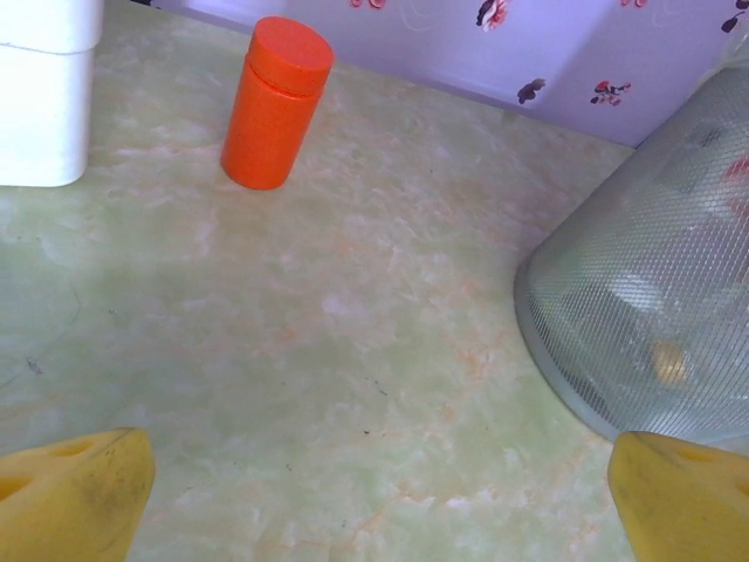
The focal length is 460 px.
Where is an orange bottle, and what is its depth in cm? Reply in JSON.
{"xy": [289, 59], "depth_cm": 26.9}
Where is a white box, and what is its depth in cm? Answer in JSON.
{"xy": [48, 35], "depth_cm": 19.4}
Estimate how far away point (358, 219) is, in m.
0.381
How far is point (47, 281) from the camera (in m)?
0.249
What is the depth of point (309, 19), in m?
0.476
